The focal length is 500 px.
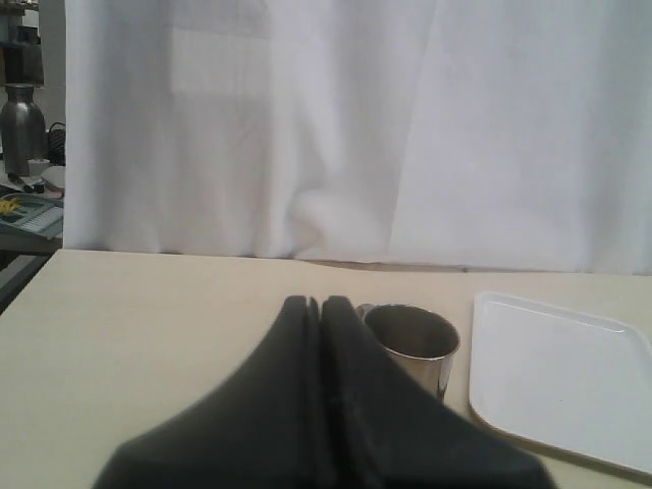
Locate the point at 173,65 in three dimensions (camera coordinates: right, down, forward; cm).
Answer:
(-17.8, -18.4, 59.8)

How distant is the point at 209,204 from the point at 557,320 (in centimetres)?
46.6

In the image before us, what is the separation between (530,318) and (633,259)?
279 millimetres

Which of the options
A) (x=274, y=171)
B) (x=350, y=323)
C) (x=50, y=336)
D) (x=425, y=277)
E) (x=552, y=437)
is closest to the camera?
(x=350, y=323)

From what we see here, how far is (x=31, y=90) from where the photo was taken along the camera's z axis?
0.968m

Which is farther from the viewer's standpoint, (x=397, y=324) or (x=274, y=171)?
(x=274, y=171)

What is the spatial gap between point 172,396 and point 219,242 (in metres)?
0.282

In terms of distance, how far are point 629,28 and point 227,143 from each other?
21.15 inches

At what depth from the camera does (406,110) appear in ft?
2.116

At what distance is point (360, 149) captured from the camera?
2.148 ft

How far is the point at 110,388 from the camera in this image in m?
0.437

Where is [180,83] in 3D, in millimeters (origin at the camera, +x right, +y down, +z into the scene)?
(-171, -166, 605)

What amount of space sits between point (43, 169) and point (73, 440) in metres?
0.715

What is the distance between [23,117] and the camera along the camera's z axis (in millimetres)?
942

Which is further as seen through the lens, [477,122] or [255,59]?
[477,122]

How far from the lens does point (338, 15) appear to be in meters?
0.599

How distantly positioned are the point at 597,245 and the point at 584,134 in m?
0.175

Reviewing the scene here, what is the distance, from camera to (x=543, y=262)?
0.754 meters

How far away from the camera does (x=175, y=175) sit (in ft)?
2.125

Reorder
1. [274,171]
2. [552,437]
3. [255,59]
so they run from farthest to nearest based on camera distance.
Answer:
1. [274,171]
2. [255,59]
3. [552,437]

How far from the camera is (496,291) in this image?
66.4 cm

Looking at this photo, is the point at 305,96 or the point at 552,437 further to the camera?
the point at 305,96

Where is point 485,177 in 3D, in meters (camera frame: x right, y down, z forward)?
(0.223, -0.060, 0.693)
